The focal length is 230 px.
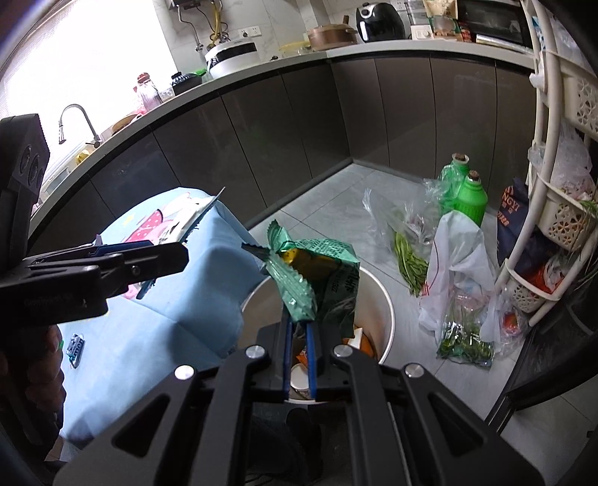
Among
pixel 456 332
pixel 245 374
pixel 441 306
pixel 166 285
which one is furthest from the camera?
pixel 441 306

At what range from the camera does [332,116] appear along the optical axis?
120.4cm

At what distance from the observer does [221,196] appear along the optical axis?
1047mm

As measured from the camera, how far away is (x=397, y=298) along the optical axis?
0.74 metres

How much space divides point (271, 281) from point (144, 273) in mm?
228

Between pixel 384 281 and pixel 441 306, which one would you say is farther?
pixel 384 281

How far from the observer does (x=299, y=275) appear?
0.350 ft

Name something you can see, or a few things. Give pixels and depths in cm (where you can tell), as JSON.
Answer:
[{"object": "green snack wrapper", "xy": [321, 276], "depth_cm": 12.0}, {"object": "small packet", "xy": [77, 349]}, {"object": "open white bin", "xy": [387, 318]}]

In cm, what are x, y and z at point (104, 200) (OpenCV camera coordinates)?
(-82.1, -20.4, 69.1)

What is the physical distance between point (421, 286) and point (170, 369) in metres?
0.77

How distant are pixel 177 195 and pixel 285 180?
0.88 m

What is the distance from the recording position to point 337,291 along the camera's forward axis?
0.12 meters

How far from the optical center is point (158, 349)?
169 mm

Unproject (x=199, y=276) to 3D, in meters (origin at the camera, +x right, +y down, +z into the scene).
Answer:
(-0.107, 0.029, 0.228)

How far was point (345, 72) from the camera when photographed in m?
0.98

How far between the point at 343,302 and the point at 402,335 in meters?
0.65

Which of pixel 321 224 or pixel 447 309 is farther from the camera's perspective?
pixel 321 224

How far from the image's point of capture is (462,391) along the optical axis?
44.9 cm
